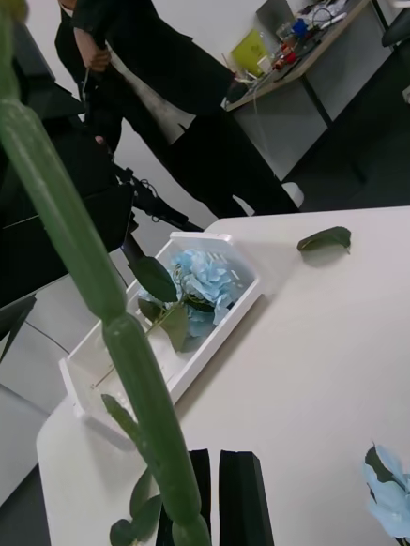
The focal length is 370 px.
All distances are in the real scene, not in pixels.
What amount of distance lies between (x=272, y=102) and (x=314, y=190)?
708 millimetres

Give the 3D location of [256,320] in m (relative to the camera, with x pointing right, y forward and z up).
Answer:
(0.084, 0.602, -0.078)

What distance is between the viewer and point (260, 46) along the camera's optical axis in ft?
7.450

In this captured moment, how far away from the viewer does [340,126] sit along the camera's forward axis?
274.1 cm

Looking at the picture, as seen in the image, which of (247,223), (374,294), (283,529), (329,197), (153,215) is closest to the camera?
(283,529)

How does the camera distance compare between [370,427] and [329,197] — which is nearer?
[370,427]

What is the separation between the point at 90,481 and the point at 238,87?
2221mm

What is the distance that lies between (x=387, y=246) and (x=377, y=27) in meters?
3.052

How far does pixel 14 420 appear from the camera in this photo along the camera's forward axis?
6.970 feet

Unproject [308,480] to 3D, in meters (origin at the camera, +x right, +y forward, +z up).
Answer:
(0.104, 0.364, -0.210)

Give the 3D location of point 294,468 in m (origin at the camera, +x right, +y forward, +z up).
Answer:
(0.094, 0.383, -0.207)

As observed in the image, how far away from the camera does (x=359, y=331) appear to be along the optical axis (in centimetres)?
45.0

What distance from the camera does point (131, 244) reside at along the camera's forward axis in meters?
1.197

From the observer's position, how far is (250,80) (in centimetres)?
225.6

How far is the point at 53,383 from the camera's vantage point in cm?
214.2

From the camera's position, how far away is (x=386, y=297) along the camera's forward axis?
0.459 metres

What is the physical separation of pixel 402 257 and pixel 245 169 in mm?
902

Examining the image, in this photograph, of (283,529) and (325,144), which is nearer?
(283,529)

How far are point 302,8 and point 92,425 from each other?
2847mm

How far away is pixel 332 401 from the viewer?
16.07 inches

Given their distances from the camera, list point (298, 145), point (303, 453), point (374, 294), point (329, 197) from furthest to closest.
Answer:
1. point (298, 145)
2. point (329, 197)
3. point (374, 294)
4. point (303, 453)

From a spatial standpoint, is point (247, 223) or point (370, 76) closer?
point (247, 223)

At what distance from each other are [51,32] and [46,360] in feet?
5.634
